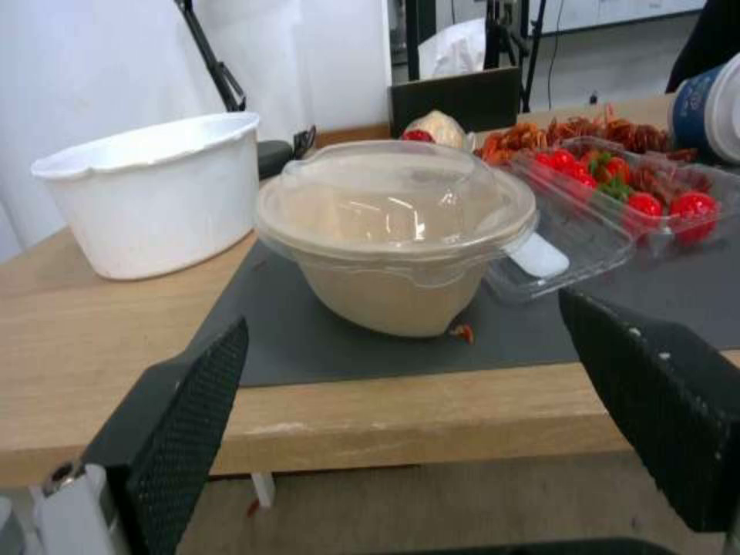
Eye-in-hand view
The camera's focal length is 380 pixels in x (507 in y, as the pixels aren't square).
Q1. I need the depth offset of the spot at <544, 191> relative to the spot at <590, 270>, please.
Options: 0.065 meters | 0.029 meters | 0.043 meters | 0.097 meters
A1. 0.097 meters

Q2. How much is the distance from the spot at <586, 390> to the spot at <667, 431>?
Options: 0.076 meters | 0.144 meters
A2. 0.144 meters

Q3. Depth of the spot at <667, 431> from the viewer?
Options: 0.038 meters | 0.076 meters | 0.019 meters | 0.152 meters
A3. 0.076 meters

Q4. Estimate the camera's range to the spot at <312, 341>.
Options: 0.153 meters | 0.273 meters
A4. 0.273 meters

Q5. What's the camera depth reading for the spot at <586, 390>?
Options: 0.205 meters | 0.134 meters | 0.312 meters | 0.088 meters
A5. 0.205 meters

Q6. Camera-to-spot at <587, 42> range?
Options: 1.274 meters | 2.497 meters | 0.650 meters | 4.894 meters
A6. 2.497 meters

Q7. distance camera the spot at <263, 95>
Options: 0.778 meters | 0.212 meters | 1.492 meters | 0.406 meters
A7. 0.778 meters

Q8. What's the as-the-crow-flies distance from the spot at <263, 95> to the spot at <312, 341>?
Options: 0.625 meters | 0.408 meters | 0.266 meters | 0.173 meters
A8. 0.625 meters

